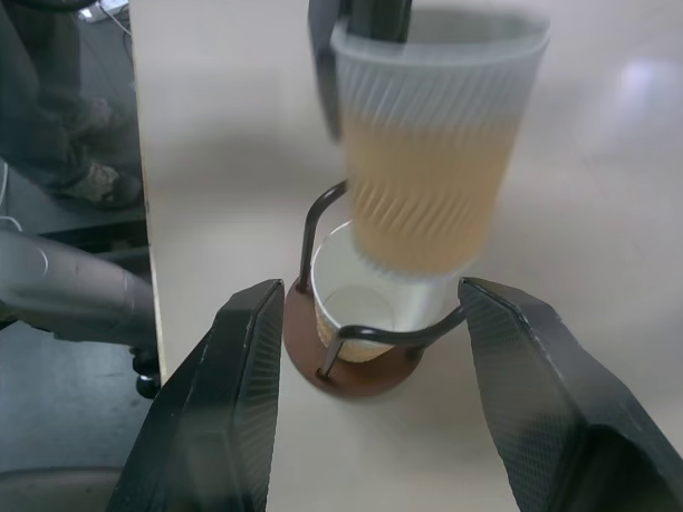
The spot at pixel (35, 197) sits 41.9in from the camera.
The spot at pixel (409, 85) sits 4.7in from the camera.
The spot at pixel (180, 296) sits 12.3in from the camera.
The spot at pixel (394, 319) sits 12.3in from the camera.
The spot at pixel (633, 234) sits 15.0in from the camera.
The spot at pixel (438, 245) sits 6.3in from the camera.
